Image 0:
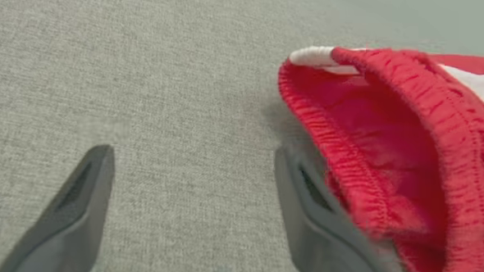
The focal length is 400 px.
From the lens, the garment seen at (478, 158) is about 165 mm away.
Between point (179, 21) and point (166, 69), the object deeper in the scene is point (179, 21).
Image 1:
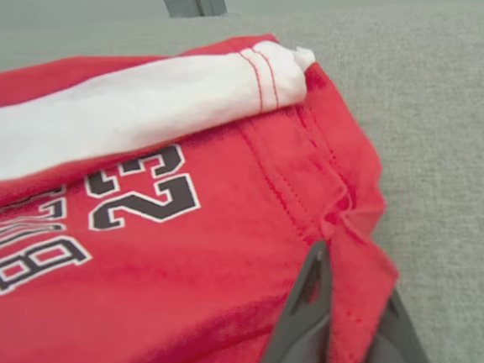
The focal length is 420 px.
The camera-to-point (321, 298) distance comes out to 81 mm.
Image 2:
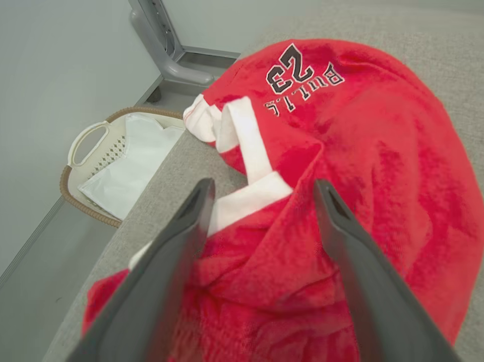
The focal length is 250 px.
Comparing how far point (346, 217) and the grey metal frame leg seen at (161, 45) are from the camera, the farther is the grey metal frame leg seen at (161, 45).
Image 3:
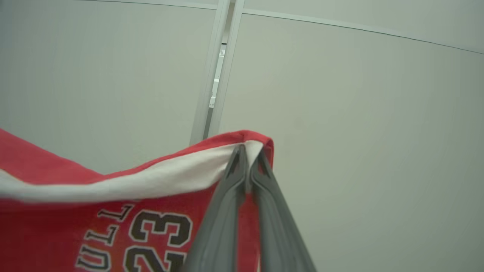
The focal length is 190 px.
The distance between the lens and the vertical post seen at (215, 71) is 650 mm.
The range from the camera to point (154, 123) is 643 mm.
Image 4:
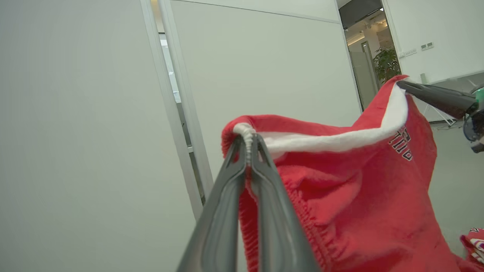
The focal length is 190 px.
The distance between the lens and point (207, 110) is 622 mm.
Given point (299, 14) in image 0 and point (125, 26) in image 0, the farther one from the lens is point (299, 14) in image 0.
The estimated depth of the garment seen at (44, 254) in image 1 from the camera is 126 mm.
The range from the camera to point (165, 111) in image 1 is 149 mm.
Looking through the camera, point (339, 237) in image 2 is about 77 mm away.
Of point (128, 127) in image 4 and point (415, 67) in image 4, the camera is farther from point (415, 67) in image 4.
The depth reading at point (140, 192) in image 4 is 507 mm.
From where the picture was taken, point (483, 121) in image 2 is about 152 mm away.
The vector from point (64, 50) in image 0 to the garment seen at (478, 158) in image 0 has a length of 181 mm.
